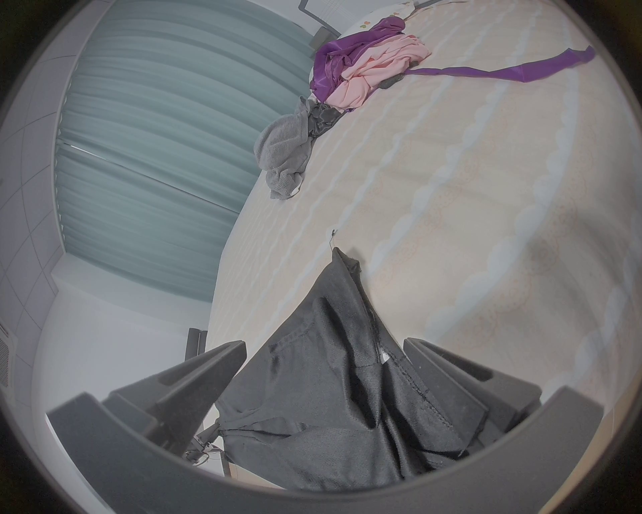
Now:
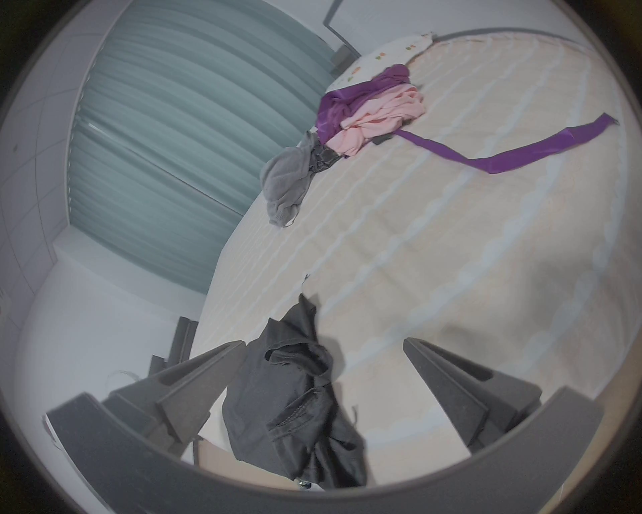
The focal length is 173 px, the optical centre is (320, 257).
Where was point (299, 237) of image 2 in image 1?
[312, 198]
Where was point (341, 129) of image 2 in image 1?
[342, 80]
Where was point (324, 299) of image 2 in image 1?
[369, 250]
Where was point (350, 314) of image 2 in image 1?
[421, 255]
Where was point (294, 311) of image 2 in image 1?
[329, 272]
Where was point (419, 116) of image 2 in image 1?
[426, 56]
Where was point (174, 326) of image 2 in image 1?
[185, 338]
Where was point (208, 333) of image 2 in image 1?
[218, 338]
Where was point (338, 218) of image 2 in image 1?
[360, 159]
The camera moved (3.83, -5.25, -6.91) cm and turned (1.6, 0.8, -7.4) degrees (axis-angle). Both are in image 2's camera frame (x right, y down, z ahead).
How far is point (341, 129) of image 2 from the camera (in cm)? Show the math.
Same point in image 1: (342, 80)
Lens distortion: too large to triangulate
Depth: about 33.6 cm
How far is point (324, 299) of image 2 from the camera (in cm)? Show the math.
Same point in image 1: (369, 250)
Lens distortion: small
Without the rotation = (369, 250) rotated by (-1.6, -0.8, 7.4) degrees = (367, 261)
Parallax in x = 367 - 324 = 43 px
Pixels from centre = 367 - 320 = 47 px
Depth = (focal length * move right - pixels from centre * move ahead) / parallax = (173 * 3.83 - 47 * (-6.91)) / 43 = (662.59 - (-324.77)) / 43 = 987.36 / 43 = 23.0 cm
